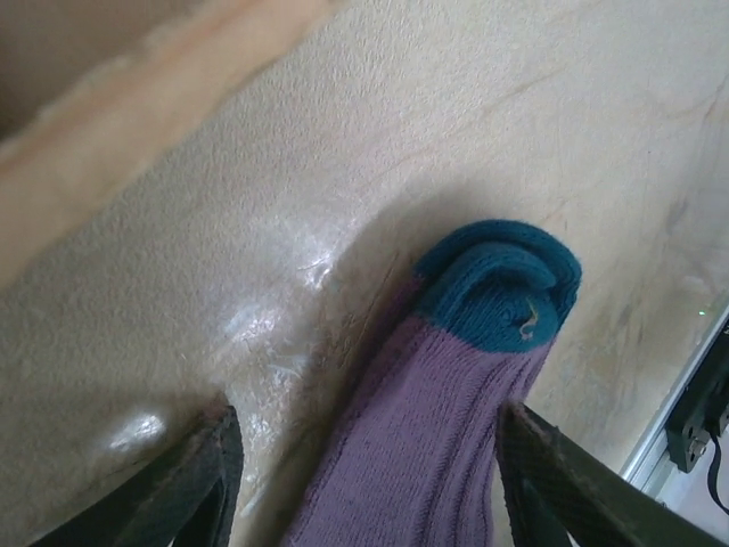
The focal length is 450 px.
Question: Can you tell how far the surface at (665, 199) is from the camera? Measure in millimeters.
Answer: Roughly 201 mm from the viewpoint.

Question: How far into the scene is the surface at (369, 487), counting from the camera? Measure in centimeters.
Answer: I'd estimate 11.6 cm.

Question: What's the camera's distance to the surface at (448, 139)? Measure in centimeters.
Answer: Estimated at 11.3 cm.

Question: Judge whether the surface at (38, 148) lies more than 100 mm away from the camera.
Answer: no

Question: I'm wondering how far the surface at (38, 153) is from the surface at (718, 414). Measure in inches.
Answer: Straight line: 15.8 in.

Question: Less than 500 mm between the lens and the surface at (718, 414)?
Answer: yes

